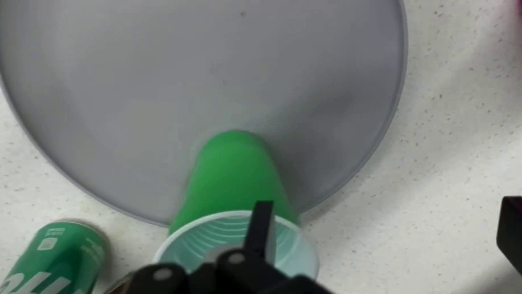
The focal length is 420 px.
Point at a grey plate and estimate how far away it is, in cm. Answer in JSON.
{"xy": [152, 57], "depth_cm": 27.8}
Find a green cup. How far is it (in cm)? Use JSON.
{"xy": [235, 177], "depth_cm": 24.3}
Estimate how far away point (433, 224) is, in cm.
40.3
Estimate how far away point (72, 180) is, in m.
0.301
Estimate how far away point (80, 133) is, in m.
0.295
